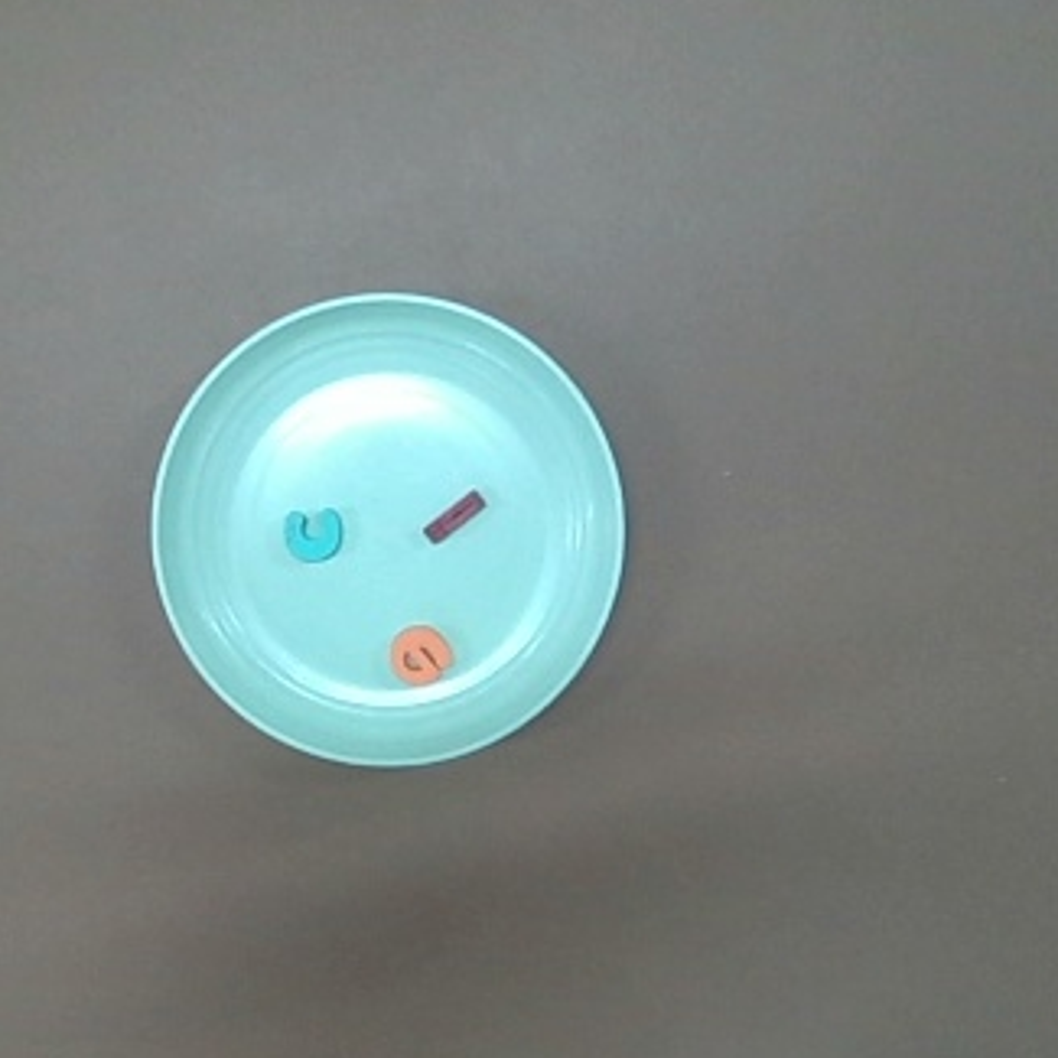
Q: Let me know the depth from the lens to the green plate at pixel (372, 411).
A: 53.7 centimeters.
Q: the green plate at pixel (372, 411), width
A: 19.6 centimeters.
